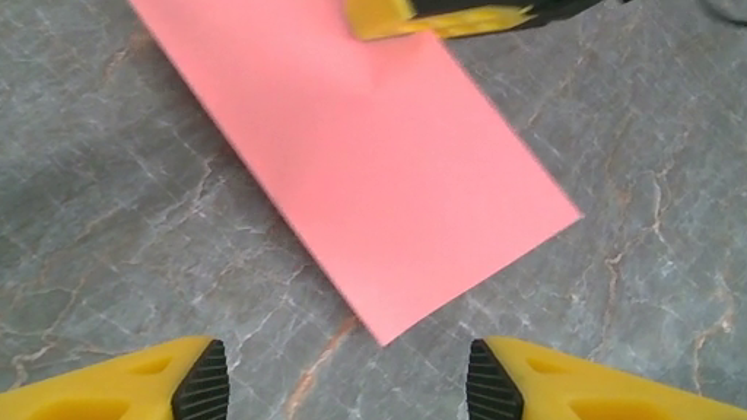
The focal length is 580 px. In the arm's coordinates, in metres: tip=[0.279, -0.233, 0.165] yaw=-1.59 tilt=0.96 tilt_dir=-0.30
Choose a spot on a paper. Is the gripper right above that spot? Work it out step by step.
Paper: pixel (394, 169)
Spot straight below the gripper: (206, 401)
Offset right in the picture: about 0.057 m
Offset up in the picture: about 0.083 m
Picture right, in the arm's axes = (cos(yaw), sin(yaw)) = (cos(-1.59), sin(-1.59)) = (-0.019, -1.000)
Picture up, in the arm's axes = (-sin(yaw), cos(yaw)) = (1.000, -0.019)
Move = offset right * picture right + offset up * picture up = 0.057 * (-0.019, -1.000) + 0.083 * (1.000, -0.019) = (0.082, -0.059) m
Target = tip + move = (0.279, -0.233) + (0.082, -0.059) = (0.361, -0.292) m
Length of the move = sqrt(0.082^2 + (-0.059)^2) = 0.101 m
Lined up (within 0.02 m)? 0.101 >= 0.02, so no
